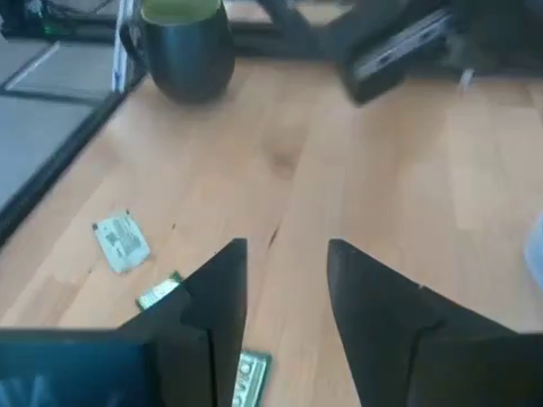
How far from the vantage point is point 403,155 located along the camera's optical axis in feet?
1.223

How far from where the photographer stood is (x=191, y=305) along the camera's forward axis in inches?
2.61

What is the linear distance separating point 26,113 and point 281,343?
2.050 m

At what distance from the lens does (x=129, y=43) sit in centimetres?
43.0

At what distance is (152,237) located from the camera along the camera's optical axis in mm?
313

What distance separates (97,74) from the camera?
2007 millimetres

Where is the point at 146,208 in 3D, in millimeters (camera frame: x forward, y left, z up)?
(335, 116, -5)

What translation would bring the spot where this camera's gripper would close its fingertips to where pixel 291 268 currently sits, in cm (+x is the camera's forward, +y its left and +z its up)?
(18.1, -1.1, -3.3)

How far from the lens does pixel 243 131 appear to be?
405 mm

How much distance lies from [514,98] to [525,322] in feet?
0.924

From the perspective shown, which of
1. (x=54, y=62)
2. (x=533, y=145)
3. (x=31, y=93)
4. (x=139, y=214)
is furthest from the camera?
(x=54, y=62)

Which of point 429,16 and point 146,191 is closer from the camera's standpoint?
point 429,16

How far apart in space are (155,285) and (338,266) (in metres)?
0.221

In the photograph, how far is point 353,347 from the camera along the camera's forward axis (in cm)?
8.9

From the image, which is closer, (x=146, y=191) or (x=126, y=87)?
(x=146, y=191)

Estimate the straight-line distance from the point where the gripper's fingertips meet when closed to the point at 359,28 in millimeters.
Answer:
113

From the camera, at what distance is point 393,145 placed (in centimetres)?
38.4

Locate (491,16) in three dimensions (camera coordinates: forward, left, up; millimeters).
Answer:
(165, -96, 82)

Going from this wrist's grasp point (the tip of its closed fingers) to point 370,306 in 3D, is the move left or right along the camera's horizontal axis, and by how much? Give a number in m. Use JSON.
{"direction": "right", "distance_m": 0.017}

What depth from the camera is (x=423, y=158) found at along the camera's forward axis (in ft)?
1.208

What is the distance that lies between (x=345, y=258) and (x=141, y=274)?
23.4cm

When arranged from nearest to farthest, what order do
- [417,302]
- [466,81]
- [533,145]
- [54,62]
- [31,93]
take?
1. [417,302]
2. [533,145]
3. [466,81]
4. [31,93]
5. [54,62]

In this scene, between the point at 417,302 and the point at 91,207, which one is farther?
the point at 91,207

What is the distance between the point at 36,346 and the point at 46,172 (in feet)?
1.297

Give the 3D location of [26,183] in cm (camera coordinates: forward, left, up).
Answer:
(35.8, 24.8, 2.0)

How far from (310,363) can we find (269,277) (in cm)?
6.9

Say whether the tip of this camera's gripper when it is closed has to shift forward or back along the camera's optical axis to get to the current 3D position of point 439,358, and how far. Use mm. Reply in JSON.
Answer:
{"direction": "back", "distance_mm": 53}
